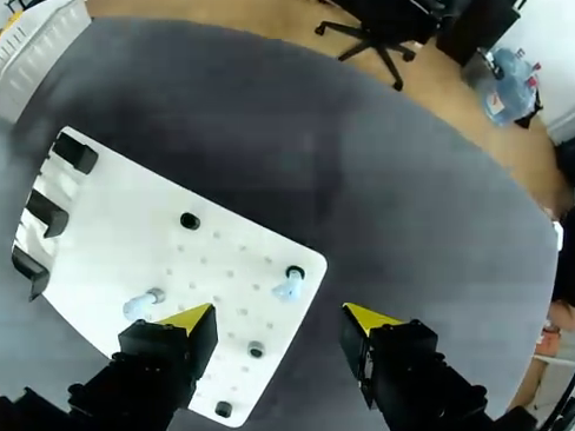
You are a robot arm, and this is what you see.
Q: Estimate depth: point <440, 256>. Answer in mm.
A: It's 187 mm away.
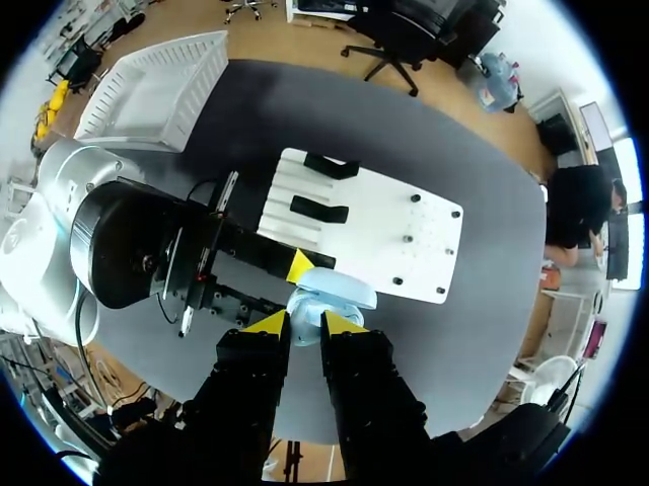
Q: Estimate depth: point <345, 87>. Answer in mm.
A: It's 300 mm away.
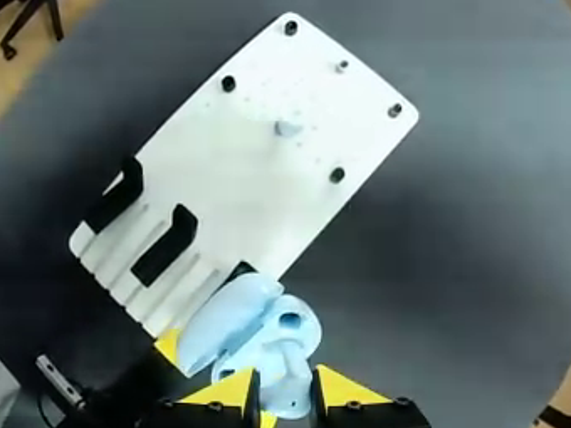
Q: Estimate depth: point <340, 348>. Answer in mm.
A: It's 278 mm away.
